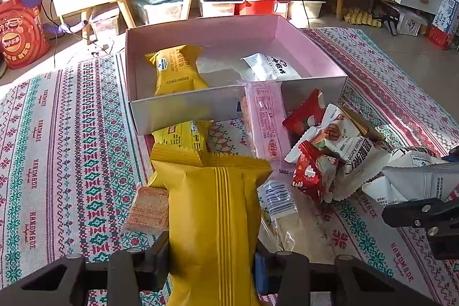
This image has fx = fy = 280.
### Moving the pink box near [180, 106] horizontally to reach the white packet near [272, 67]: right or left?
right

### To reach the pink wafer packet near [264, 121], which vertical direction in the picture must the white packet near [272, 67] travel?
down

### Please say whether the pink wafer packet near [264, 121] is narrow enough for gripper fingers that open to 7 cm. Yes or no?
yes

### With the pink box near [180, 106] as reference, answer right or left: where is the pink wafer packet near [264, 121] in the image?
right

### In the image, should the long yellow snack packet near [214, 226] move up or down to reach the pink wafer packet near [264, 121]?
up

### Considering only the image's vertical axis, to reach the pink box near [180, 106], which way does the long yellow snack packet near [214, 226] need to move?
up

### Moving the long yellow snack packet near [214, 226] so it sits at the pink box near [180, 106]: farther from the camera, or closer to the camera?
farther

